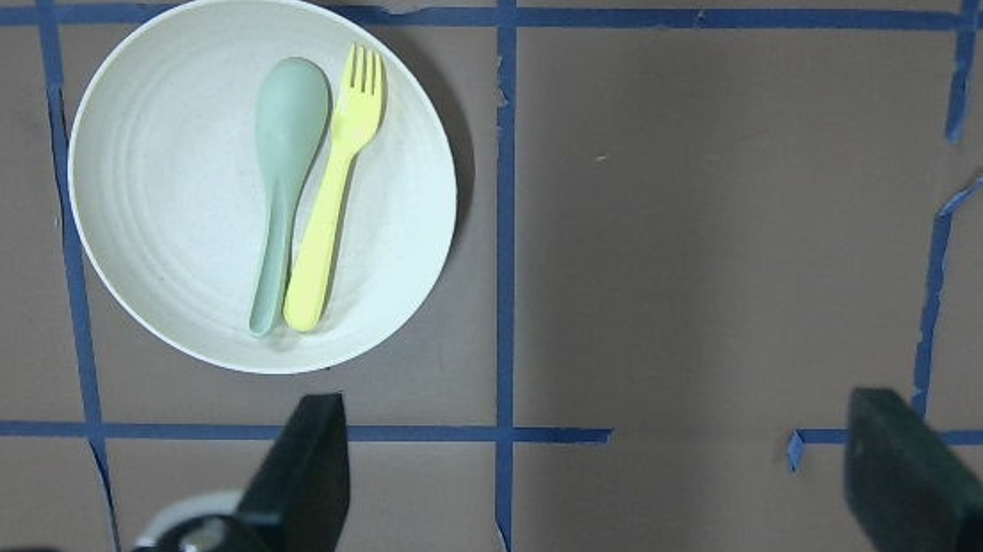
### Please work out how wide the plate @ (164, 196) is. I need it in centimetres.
Just about 19.9 centimetres.

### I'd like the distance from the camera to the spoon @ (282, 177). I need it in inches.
Estimated at 17.2 inches.

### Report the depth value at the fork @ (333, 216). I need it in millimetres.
Somewhere near 443 millimetres.

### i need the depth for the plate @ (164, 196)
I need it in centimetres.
It's 44.8 centimetres away.

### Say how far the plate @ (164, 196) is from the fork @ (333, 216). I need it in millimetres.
About 93 millimetres.

